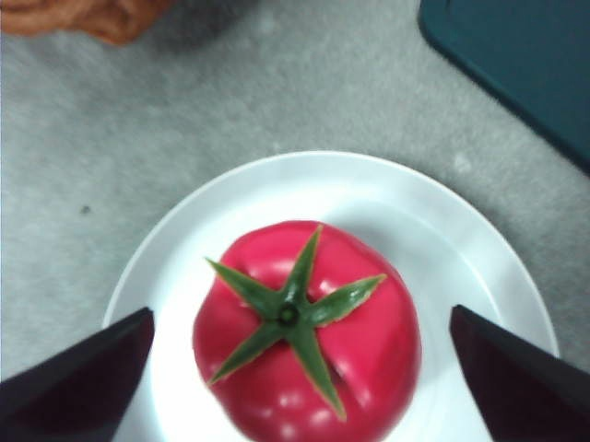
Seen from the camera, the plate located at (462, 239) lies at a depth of 178 mm.
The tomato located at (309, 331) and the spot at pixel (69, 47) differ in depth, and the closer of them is the tomato located at (309, 331).
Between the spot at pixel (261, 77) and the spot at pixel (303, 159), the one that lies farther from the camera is the spot at pixel (261, 77).
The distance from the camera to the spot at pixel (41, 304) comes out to 209 mm.
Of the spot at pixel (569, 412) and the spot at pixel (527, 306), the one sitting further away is the spot at pixel (527, 306).
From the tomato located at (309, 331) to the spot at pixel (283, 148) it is 110 mm.
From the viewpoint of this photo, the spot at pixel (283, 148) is 208 mm away.
